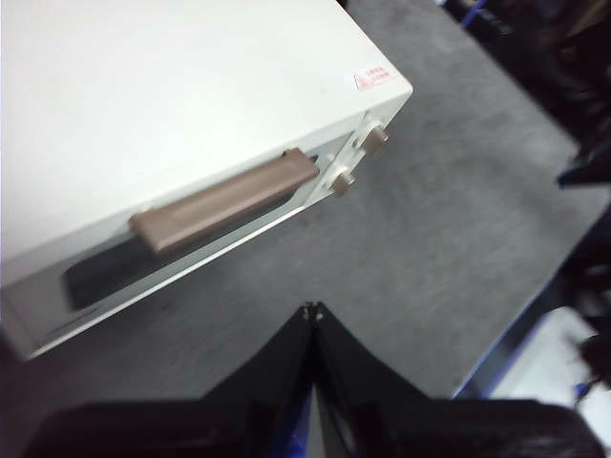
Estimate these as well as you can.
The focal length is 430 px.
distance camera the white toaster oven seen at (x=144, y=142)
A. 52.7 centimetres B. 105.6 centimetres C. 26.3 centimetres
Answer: C.
